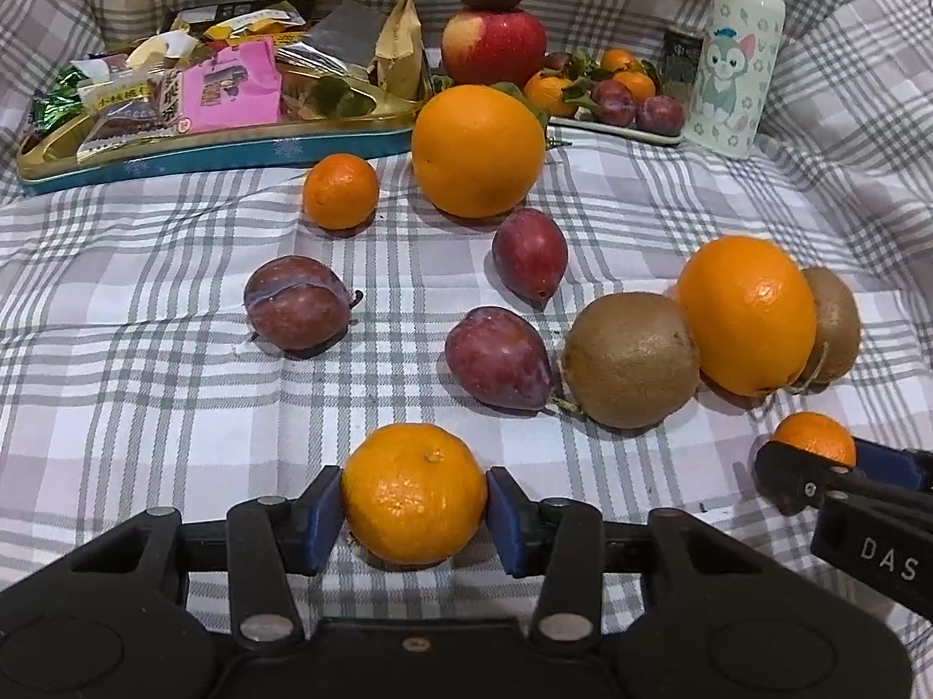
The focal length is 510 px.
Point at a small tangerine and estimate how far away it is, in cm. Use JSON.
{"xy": [415, 502], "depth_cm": 13.2}
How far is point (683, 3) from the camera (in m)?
0.327
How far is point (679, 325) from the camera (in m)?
0.172
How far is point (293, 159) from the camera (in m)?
0.276
